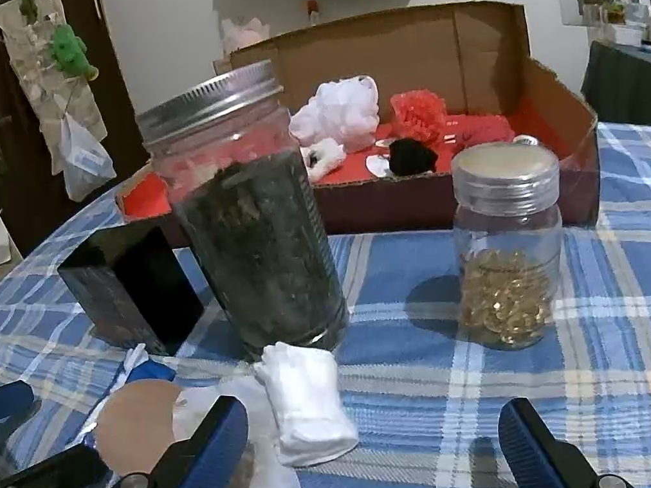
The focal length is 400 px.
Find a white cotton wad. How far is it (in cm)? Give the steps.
Pixel: (300, 380)
Endpoints: (273, 410), (338, 392)
Size in the image = √((338 - 273)² + (410 - 392)²) = 67 px
Physical size ≈ 2.6 cm
Depth = focal length × physical size / size in the image = 400 × 2.6 / 67 = 15.5 cm
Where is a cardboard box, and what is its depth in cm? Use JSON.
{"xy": [468, 52], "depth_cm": 37.1}
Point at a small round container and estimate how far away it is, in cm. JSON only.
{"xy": [507, 229], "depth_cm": 13.1}
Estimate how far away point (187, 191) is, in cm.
12.6
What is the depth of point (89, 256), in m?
0.179
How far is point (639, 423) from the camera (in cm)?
11.9
